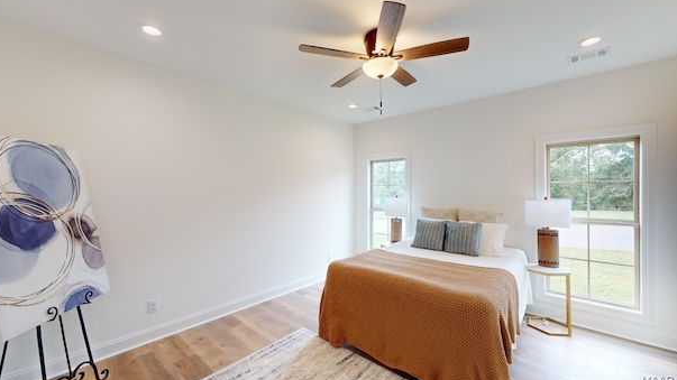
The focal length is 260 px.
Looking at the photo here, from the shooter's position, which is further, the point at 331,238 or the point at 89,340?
the point at 331,238

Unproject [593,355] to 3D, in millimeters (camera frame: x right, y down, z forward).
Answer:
(2208, 1440, 2195)

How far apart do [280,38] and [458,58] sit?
1576 millimetres

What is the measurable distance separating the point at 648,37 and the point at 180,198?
14.2 feet

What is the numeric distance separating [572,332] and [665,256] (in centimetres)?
108

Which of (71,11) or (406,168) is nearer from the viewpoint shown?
(71,11)

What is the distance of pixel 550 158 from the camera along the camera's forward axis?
2.96 meters

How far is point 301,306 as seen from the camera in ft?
10.7

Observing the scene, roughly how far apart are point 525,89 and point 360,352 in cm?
340

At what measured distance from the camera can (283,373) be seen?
203 centimetres

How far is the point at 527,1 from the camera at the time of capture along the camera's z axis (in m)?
1.63

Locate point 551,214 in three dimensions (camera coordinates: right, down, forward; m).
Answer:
(2.16, 0.25, 2.58)

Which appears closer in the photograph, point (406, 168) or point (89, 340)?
point (89, 340)

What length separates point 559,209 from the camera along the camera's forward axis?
2.54m

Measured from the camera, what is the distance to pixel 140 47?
222 cm

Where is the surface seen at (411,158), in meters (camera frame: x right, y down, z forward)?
(1.15, -0.49, 4.06)

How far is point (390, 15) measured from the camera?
4.75 ft

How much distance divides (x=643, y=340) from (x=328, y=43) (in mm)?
3944

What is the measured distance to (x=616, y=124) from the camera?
2.52 metres

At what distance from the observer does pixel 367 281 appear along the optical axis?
218 centimetres

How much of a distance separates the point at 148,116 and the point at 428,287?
293cm

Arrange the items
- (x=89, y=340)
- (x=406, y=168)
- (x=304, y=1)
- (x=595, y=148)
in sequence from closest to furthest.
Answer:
1. (x=304, y=1)
2. (x=89, y=340)
3. (x=595, y=148)
4. (x=406, y=168)

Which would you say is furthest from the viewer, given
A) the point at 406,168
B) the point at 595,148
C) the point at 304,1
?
the point at 406,168
